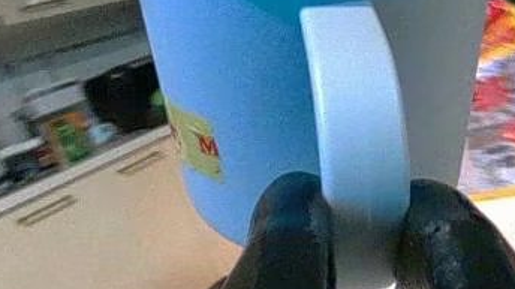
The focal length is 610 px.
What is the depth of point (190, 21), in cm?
11.6
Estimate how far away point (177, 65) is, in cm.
12.8
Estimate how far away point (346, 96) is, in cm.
8.6
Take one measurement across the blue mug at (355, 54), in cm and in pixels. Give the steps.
Actual size ≈ 7.5 cm
Edge pixels: (142, 11), (472, 79)
Size in pixels = √((472 − 142)² + (79 − 11)²) = 337 px
